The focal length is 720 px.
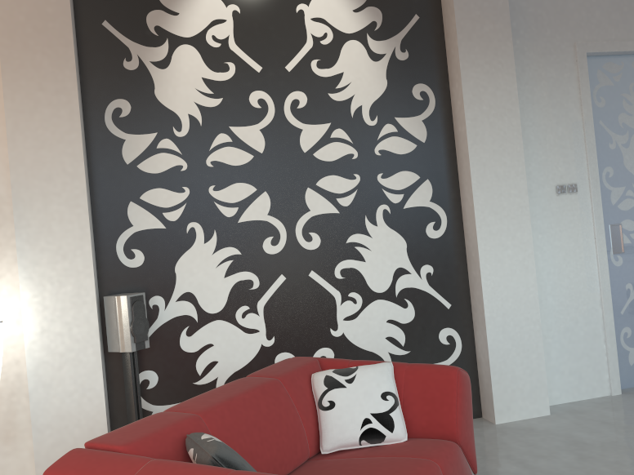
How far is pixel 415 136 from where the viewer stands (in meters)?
4.86

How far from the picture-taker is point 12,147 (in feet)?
13.6

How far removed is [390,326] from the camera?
15.8 ft

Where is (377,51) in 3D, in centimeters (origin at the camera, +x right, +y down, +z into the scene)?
(41, -125, 481)

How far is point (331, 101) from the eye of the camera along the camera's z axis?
4.74 metres

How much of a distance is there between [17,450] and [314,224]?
221 cm

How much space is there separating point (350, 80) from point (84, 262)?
6.67 feet

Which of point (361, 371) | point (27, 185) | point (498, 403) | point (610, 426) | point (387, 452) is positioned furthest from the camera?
point (498, 403)

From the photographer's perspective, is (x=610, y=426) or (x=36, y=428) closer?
(x=36, y=428)

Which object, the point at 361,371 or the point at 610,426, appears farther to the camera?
the point at 610,426

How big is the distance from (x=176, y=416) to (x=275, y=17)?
2.83 meters

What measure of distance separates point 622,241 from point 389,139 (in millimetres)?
1966

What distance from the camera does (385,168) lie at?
15.8ft

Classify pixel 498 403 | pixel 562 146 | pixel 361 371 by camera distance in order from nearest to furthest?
pixel 361 371 → pixel 498 403 → pixel 562 146

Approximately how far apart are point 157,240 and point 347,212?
1225 mm

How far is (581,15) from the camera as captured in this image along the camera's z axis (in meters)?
5.14

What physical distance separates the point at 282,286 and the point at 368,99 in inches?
53.8

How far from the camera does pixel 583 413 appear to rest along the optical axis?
479 centimetres

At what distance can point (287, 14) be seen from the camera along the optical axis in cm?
468

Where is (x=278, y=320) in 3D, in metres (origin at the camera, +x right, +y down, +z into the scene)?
(-0.25, 0.53, 4.66)

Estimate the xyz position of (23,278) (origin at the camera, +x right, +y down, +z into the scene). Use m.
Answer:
(-1.65, 0.23, 4.15)

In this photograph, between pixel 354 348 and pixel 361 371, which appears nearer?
pixel 361 371

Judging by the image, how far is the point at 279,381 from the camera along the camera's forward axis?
335 centimetres
